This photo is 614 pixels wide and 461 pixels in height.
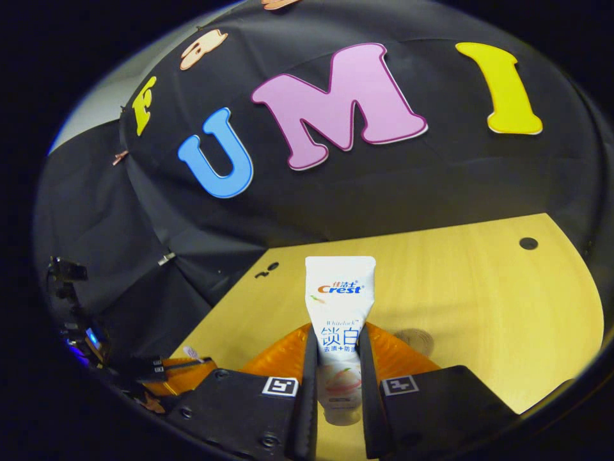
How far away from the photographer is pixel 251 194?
0.662m

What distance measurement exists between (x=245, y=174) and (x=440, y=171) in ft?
1.788

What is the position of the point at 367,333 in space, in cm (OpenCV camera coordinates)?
(3.6, 7.5, 11.1)

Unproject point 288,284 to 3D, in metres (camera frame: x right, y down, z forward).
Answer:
(-0.062, 0.190, 0.621)

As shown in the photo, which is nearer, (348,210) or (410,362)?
(410,362)

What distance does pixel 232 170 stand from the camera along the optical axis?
0.610 m

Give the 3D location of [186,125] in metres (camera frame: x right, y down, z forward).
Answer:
(-0.439, -0.413, 0.538)

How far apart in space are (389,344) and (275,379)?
0.231ft

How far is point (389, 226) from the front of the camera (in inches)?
22.32

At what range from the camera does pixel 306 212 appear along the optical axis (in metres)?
0.644

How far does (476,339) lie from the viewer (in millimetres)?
193

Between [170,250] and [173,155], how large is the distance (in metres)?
0.576

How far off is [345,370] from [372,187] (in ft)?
1.568

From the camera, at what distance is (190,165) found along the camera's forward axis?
65.8 centimetres

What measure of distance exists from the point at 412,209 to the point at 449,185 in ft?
0.425

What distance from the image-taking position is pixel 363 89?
0.328 m

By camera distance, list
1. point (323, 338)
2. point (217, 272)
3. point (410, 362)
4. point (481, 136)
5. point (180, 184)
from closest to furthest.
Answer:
point (410, 362) → point (323, 338) → point (481, 136) → point (180, 184) → point (217, 272)

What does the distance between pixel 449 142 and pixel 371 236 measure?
1.311 feet

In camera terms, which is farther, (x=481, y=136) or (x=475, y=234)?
(x=475, y=234)

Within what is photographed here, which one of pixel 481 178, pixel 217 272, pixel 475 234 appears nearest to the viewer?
pixel 481 178

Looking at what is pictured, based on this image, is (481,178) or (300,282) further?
(300,282)

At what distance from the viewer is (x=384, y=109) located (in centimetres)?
34.3

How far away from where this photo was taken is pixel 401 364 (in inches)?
2.92
